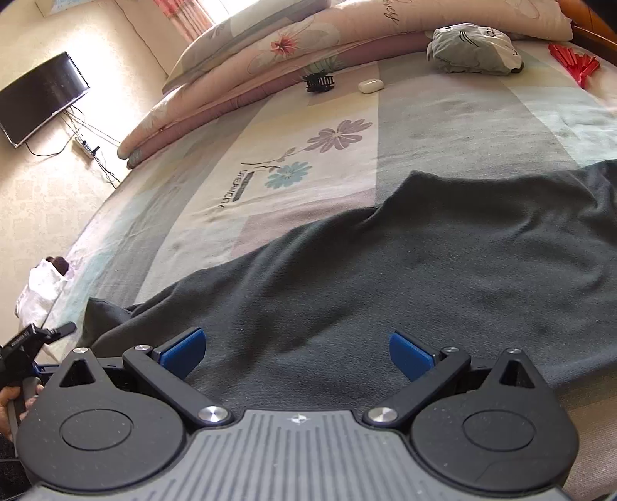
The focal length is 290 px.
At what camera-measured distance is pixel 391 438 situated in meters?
0.046

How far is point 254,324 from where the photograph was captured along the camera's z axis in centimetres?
23.5

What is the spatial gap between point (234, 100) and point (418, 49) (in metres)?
0.618

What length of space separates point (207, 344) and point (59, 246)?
1.730 metres

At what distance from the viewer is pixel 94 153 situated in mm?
1473

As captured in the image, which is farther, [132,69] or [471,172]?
[132,69]

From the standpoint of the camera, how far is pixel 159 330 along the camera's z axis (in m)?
0.283

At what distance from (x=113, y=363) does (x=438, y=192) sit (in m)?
0.256

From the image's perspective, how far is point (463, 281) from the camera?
18.1 cm

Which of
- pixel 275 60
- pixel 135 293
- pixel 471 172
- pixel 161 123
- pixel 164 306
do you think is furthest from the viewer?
pixel 161 123

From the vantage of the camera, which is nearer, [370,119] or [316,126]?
[370,119]

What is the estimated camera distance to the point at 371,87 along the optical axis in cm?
48.2

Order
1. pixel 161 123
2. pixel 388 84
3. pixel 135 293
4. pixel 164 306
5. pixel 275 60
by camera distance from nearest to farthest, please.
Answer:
pixel 164 306 → pixel 135 293 → pixel 388 84 → pixel 275 60 → pixel 161 123

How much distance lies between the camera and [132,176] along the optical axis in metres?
1.064

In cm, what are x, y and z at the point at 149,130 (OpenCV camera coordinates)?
(-65.6, -58.9, 103.5)

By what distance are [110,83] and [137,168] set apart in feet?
4.051

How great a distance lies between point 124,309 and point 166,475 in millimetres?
409

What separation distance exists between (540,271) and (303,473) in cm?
21.0

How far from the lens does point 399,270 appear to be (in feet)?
0.694

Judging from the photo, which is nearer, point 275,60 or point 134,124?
point 275,60

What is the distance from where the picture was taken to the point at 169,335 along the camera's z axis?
0.911ft

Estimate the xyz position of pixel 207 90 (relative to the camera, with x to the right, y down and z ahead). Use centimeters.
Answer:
(-32.3, -61.6, 83.9)

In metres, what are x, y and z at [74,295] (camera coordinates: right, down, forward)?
(-0.575, 0.077, 0.565)
